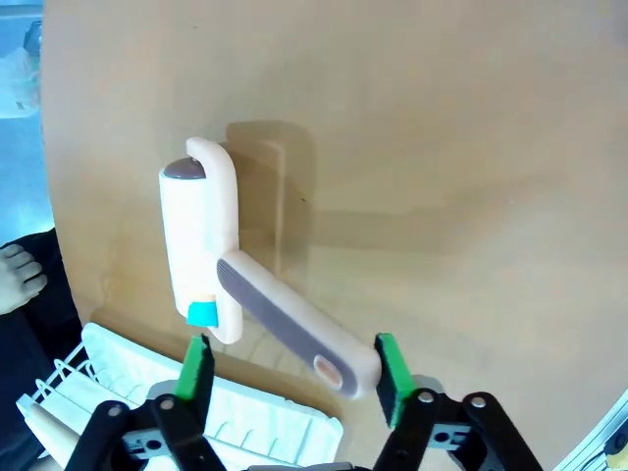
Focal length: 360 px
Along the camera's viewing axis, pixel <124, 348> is 32.2 cm out.
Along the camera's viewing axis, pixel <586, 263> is 18.8 cm out.
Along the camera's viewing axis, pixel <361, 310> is 25.8 cm out.
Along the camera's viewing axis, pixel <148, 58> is 20.7 cm out.
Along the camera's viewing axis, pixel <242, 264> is 18.1 cm out.
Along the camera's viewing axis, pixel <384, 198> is 21.2 cm out.
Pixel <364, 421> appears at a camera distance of 32.3 cm.
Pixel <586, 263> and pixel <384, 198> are 14.7 cm apart.
